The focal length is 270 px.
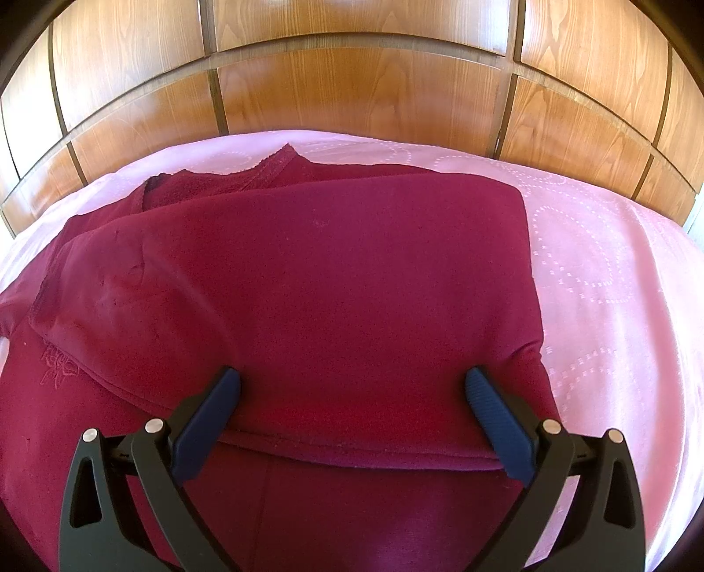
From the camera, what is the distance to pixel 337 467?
0.08 meters

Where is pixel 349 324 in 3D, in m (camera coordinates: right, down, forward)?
(-0.001, 0.012, 0.108)

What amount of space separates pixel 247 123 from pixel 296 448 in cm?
38.8

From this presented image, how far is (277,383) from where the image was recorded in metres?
0.10

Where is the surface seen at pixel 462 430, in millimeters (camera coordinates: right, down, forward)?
(40, 51, 85)

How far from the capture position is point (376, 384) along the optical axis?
0.10 meters

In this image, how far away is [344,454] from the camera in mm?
82

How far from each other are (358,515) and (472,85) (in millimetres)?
422

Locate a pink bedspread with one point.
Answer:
(607,282)

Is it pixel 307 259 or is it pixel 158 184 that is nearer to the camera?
pixel 307 259

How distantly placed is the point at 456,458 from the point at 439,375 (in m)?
0.03

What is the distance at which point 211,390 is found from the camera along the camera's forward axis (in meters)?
0.08

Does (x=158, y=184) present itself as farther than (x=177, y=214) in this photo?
Yes

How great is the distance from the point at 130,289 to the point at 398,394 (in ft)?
0.51

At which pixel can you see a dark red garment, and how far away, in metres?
(317, 282), 0.115 metres

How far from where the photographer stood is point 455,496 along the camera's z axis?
7.3cm

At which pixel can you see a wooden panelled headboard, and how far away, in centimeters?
(352, 84), 26.9 centimeters

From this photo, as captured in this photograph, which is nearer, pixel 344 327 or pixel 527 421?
pixel 527 421

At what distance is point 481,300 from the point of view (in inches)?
4.31

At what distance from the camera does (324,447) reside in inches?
3.29
